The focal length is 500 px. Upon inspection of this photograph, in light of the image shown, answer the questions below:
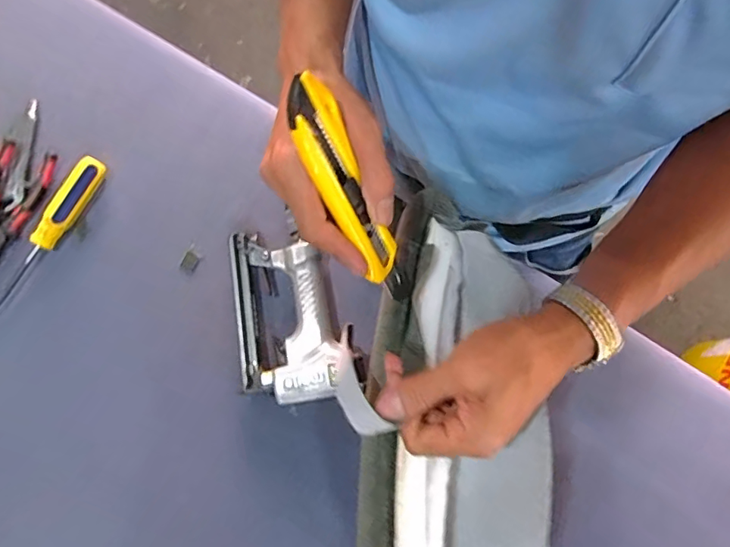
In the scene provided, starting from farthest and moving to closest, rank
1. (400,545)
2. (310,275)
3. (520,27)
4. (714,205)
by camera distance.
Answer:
(310,275) → (400,545) → (714,205) → (520,27)

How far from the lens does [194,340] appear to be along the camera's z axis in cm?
59.6

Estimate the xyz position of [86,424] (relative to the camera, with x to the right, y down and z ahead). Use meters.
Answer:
(-0.311, 0.168, 0.581)

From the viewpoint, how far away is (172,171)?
0.60 meters

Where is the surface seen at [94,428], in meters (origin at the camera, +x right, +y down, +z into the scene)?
(-0.304, 0.174, 0.582)

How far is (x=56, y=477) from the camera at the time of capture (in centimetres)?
58.0

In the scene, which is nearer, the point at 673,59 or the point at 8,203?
the point at 673,59

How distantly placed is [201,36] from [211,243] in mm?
1108

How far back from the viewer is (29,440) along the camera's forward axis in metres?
0.57

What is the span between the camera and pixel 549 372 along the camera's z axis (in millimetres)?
297

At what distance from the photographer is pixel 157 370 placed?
0.59 metres

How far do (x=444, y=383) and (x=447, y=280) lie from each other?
9.4cm

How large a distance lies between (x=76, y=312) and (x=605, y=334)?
1.800 ft

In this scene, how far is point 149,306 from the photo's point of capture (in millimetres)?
584

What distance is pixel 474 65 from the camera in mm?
297

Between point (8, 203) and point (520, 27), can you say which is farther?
point (8, 203)

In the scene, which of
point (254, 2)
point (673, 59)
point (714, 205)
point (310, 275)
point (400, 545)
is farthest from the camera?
point (254, 2)

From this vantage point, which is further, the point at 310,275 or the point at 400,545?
the point at 310,275

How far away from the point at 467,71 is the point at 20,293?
0.55 m

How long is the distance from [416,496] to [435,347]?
10.3 centimetres

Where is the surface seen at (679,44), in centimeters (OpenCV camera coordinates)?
(14.2, -10.4, 21.9)

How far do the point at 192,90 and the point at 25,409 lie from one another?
411 millimetres

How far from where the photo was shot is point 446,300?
14.64 inches
